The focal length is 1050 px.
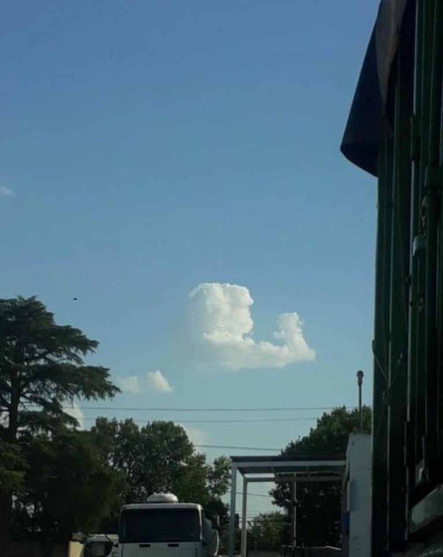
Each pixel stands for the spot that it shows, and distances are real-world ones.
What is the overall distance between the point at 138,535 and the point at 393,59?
18.1m

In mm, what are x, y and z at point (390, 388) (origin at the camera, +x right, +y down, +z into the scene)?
(698, 457, 4355)

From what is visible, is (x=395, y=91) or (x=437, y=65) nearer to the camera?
(x=437, y=65)

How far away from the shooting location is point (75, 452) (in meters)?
50.9

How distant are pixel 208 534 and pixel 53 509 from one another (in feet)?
101

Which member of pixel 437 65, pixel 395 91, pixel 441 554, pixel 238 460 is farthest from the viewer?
pixel 238 460

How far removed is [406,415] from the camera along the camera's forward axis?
13.3ft

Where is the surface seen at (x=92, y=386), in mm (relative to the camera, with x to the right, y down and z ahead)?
(-6508, 5457, 53156)

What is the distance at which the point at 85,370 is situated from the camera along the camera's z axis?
53.3m

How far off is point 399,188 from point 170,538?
57.9 ft

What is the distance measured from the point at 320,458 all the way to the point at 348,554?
11463 mm

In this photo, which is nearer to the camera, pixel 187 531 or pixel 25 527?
pixel 187 531

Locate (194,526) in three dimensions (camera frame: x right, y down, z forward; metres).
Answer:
(-0.55, 5.01, 21.33)

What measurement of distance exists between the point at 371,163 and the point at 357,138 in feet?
0.84

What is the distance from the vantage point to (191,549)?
2091 cm

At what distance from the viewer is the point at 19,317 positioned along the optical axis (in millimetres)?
53812

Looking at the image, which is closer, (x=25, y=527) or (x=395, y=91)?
(x=395, y=91)

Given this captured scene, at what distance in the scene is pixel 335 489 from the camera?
5078 cm

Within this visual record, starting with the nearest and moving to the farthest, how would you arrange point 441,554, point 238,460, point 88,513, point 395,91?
point 441,554
point 395,91
point 238,460
point 88,513

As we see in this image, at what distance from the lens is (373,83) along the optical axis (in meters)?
4.89

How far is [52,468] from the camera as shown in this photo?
165 feet

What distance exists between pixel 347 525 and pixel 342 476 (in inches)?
447

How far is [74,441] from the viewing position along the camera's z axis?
51.1 m
